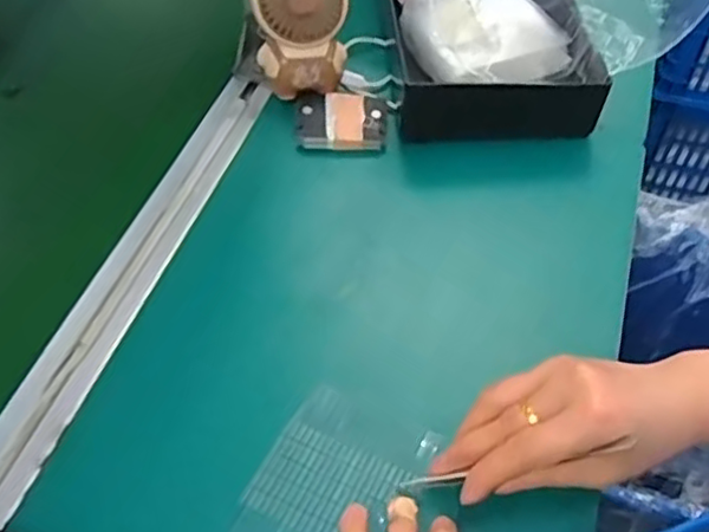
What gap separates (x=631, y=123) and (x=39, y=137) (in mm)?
528

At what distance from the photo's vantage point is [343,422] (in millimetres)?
432

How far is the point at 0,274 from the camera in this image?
0.694 m

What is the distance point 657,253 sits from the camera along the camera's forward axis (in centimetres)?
69.6

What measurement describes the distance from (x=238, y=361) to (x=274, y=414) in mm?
43

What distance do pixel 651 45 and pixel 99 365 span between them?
1.496 ft

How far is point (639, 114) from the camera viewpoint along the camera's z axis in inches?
22.96

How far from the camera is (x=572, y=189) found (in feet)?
1.853

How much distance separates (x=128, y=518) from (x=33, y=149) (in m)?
0.416

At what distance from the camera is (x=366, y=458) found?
1.380ft

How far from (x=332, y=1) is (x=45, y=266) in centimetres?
36.3

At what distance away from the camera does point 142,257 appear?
50.6 centimetres

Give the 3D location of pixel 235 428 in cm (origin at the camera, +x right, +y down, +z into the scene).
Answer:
(-6.4, 9.4, 43.9)

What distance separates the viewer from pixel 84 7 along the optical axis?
28.08 inches

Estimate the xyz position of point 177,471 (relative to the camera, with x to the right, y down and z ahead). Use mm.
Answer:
(-93, 114, 426)

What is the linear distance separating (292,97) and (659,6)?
294 millimetres

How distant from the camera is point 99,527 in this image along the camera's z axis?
15.98 inches

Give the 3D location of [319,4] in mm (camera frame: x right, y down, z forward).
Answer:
(-20, -188, 530)
